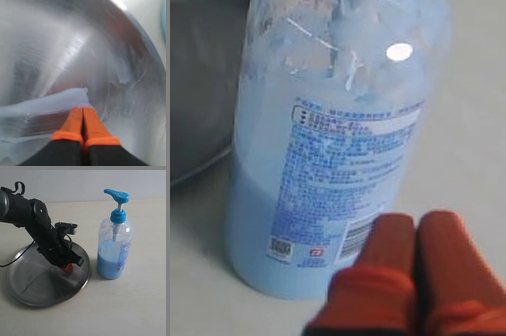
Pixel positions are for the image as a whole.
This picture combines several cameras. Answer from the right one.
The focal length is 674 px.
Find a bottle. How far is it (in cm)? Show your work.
Position in the image: (335, 118)
Endpoints: (251, 2), (439, 69)
Span in the image = sqrt((439 - 251)^2 + (69 - 2)^2) = 200 px
Physical span ≈ 8.1 cm
Distance from the camera = focal length * physical span / span in the image = 674 * 8.1 / 200 = 27.3 cm
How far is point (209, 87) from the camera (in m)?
0.456
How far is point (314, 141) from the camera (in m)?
0.272
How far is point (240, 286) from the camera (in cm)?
36.1
